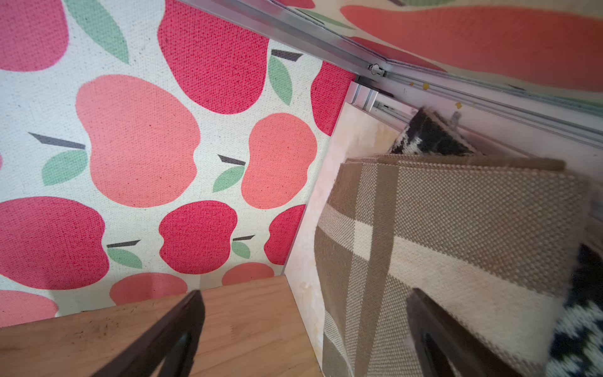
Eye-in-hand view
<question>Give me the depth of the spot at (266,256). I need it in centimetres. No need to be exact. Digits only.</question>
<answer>52</answer>
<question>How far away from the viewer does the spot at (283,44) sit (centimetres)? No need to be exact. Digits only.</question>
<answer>30</answer>
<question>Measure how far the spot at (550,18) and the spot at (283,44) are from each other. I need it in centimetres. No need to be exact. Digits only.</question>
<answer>29</answer>
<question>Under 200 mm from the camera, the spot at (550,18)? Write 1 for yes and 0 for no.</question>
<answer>1</answer>
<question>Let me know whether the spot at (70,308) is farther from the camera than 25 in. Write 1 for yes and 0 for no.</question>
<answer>0</answer>
